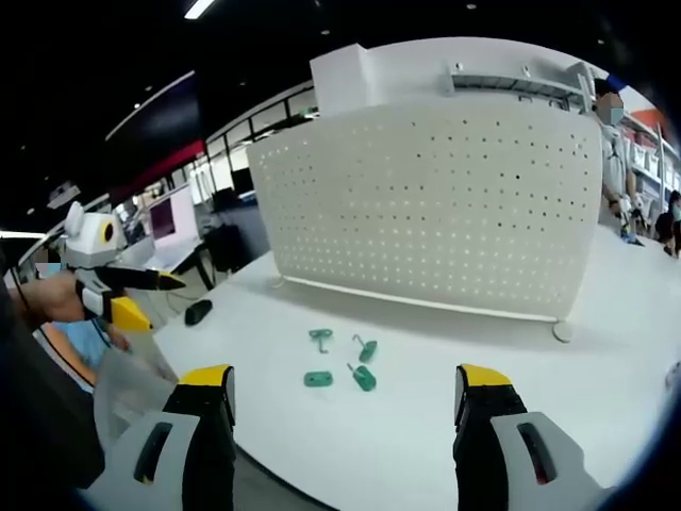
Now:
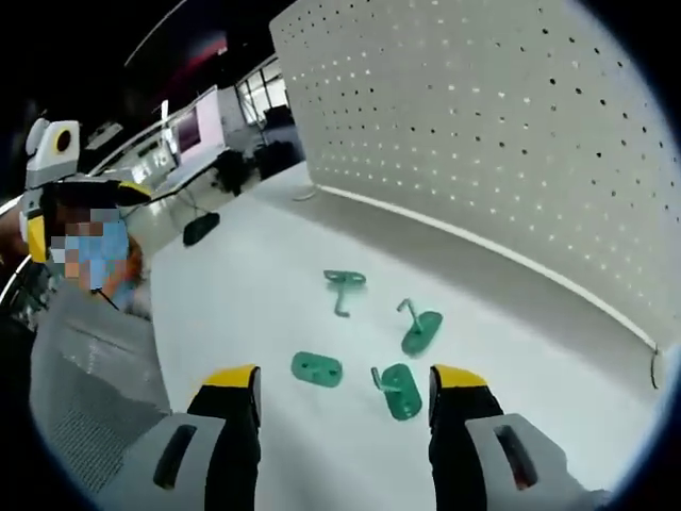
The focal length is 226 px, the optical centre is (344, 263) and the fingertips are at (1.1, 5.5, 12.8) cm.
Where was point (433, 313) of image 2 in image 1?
[373, 341]
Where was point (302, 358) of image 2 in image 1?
[309, 375]
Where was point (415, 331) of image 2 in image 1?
[365, 351]
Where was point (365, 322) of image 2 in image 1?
[338, 353]
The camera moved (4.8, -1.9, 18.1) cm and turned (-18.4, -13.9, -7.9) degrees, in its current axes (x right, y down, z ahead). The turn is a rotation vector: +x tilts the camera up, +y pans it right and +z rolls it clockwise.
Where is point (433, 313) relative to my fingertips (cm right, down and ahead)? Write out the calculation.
In image 1: (373, 341)
Lens distortion: too large to triangulate
Estimated depth ≈ 18.4 cm
Right of the camera ≈ 7.8 cm
Down from the camera ≈ 4.4 cm
Offset = (right, down, depth) − fingertips = (7.8, 4.4, 18.4) − (1.1, 5.5, 12.8) = (6.7, -1.1, 5.6) cm
Between the fingers? no
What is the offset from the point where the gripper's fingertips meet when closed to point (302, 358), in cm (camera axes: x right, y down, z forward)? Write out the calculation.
In image 1: (309, 375)
Lens distortion: too large to triangulate
Estimated depth ≈ 17.6 cm
Right of the camera ≈ -3.5 cm
Down from the camera ≈ 8.0 cm
Offset = (right, down, depth) − fingertips = (-3.5, 8.0, 17.6) − (1.1, 5.5, 12.8) = (-4.6, 2.5, 4.8) cm
Between the fingers? no
